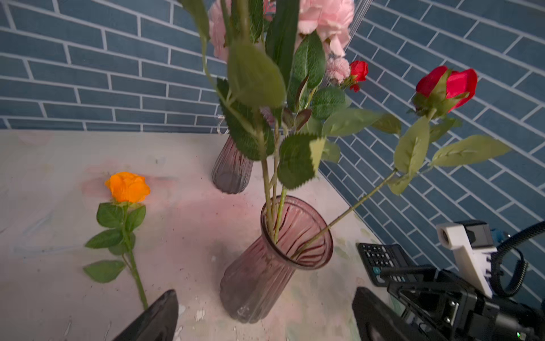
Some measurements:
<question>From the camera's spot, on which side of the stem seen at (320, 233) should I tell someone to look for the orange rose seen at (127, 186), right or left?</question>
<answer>left</answer>
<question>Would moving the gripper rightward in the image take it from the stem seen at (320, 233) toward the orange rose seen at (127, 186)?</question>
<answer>no</answer>
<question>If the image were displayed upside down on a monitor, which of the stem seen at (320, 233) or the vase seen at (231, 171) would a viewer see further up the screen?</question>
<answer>the stem</answer>
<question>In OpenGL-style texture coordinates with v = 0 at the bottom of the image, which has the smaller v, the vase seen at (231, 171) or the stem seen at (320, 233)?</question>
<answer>the stem</answer>
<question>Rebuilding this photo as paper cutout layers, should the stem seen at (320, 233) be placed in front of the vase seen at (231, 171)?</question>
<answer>yes</answer>
